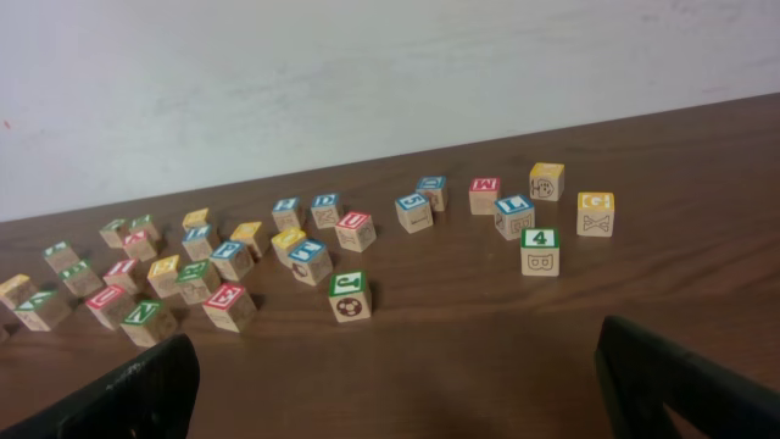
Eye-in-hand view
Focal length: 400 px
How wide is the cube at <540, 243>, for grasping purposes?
2.9 centimeters.
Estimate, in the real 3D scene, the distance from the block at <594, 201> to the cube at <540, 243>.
8.0 centimeters.
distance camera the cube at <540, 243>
32.8 centimeters.
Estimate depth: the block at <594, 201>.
36.3 centimeters.
